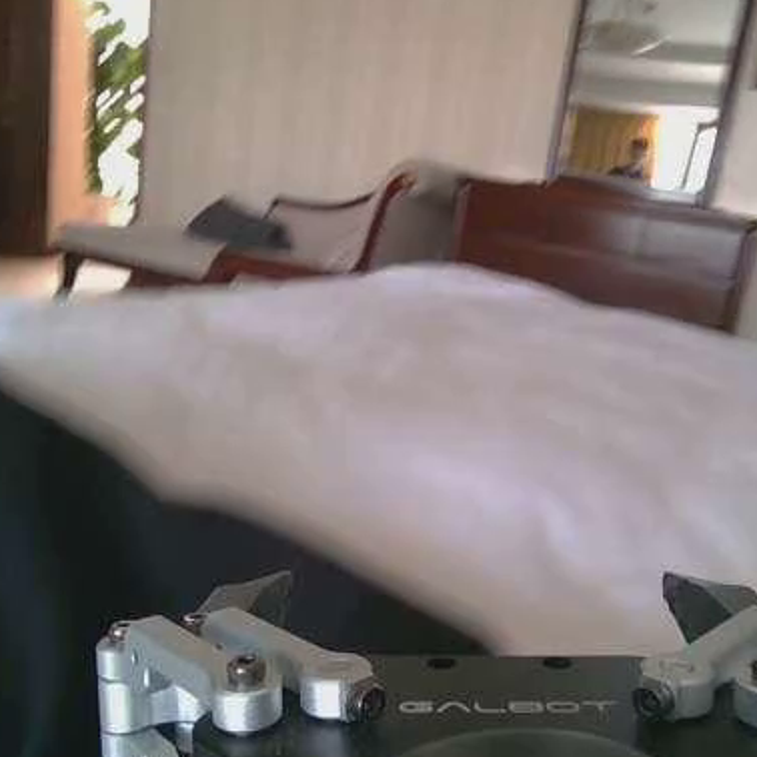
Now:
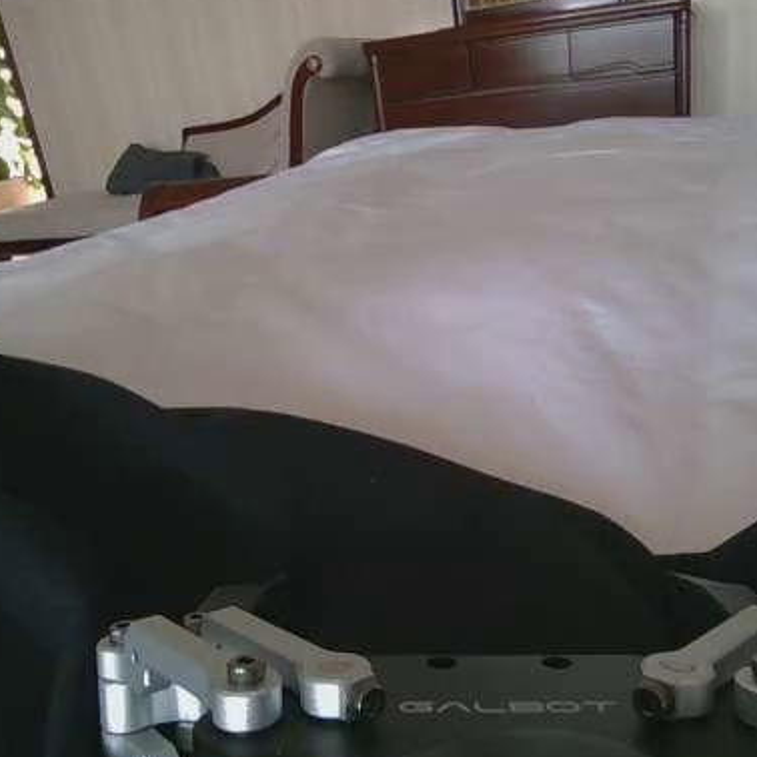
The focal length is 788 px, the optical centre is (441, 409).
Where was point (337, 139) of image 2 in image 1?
[408, 253]
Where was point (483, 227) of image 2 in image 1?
[495, 398]
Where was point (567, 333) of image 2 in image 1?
[525, 524]
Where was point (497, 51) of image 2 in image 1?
[577, 215]
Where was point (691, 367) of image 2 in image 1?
[612, 587]
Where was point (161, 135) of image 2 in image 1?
[252, 195]
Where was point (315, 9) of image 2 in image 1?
[425, 131]
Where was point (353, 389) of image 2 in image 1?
[334, 519]
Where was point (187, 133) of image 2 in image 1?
[276, 202]
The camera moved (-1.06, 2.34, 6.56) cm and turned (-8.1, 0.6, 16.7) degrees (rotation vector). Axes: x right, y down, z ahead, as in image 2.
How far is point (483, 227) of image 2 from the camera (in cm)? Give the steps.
In image 1: (495, 398)
Lens distortion: small
Without the rotation = (495, 398) rotated by (8.1, -0.6, -16.7) degrees = (466, 273)
Shift in y = 273 - 227 = 46 px
Pixels from centre = 273 - 409 = -136 px
Depth = (focal length × move down - pixels from centre × move ahead) / shift = (788 × 2.34 - (-136) × 6.56) / 46 = (1843.92 - (-892.16)) / 46 = 2736.08 / 46 = 59.5 cm
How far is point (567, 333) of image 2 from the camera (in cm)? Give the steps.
In image 1: (525, 524)
Lens distortion: small
Without the rotation = (525, 524) rotated by (8.1, -0.6, -16.7) degrees = (529, 386)
Shift in y = 386 - 333 = 53 px
Pixels from centre = 386 - 409 = -23 px
Depth = (focal length × move down - pixels from centre × move ahead) / shift = (788 × 2.34 - (-23) × 6.56) / 53 = (1843.92 - (-150.88)) / 53 = 1994.8 / 53 = 37.6 cm
